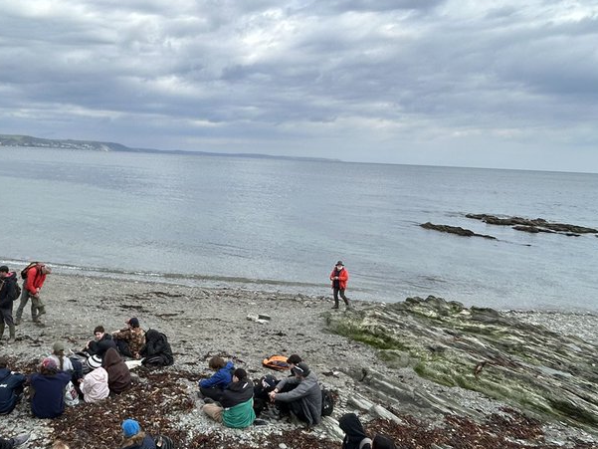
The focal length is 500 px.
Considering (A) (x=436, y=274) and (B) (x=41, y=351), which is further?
(A) (x=436, y=274)

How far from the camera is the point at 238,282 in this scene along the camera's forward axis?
34.4 m

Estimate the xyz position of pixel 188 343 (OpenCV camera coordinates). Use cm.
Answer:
(-417, 443, 1802)

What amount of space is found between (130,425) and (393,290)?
29779 mm

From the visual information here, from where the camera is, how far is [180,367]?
14.7m

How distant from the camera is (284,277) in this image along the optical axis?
37.2m

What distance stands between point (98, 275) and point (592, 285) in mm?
38820

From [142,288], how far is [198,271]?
7.64 meters

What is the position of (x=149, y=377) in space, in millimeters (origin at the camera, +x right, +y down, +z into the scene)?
(-4231, 4310, 13507)

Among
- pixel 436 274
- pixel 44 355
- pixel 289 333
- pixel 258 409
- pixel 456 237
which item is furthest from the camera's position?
pixel 456 237

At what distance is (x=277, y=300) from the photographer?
2893 cm

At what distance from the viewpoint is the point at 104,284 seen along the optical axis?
28.6m

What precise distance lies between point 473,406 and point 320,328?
8751 mm

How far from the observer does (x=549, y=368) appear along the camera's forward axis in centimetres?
1969

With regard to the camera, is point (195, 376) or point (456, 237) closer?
point (195, 376)

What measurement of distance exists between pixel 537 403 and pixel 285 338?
871 centimetres

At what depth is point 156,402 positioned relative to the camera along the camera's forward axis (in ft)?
38.9

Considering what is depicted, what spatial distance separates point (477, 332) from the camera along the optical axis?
76.9ft

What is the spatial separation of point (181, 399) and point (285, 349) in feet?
23.0

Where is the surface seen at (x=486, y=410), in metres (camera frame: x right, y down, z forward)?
(4.89, 5.11, 14.72)

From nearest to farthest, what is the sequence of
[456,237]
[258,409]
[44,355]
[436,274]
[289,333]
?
[258,409] → [44,355] → [289,333] → [436,274] → [456,237]

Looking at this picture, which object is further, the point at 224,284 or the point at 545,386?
the point at 224,284

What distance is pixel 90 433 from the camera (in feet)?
33.1
